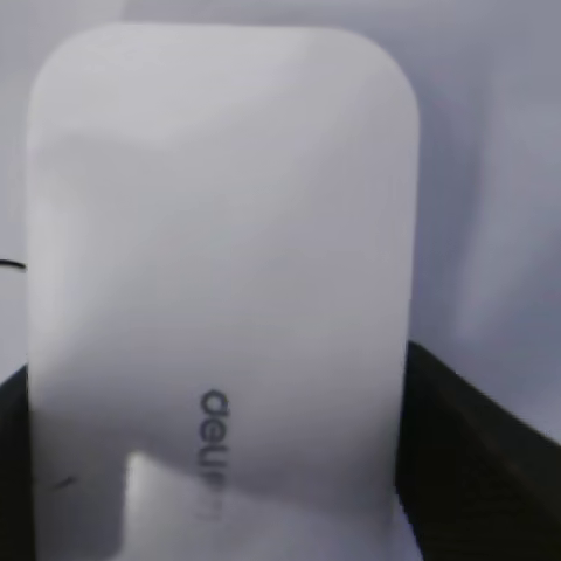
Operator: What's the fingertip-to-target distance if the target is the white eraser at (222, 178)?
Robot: 4.8 centimetres.
